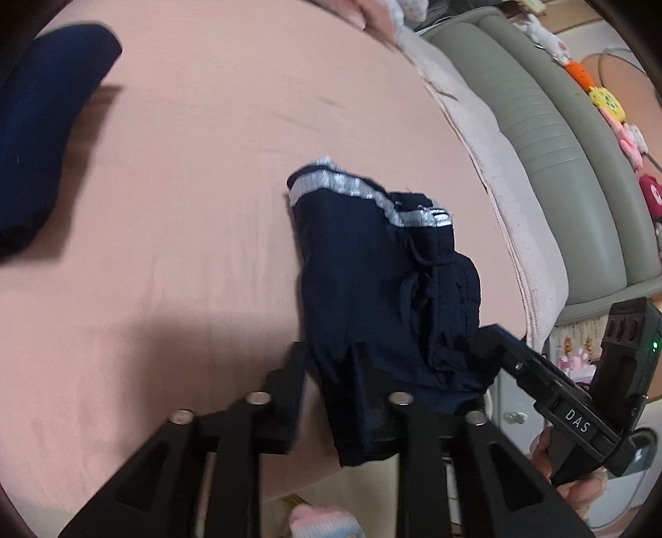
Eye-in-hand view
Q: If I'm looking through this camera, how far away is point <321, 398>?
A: Around 13.0 centimeters
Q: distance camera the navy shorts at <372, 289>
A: Around 13.7 centimeters
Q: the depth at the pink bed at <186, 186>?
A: Around 11.9 centimeters
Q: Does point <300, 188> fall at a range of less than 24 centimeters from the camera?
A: Yes
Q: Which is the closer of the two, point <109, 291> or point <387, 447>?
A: Point <387, 447>
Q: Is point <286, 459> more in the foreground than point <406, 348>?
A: Yes
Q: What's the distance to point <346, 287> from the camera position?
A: Around 13.0 centimeters
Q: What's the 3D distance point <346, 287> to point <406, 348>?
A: Around 4.9 centimeters
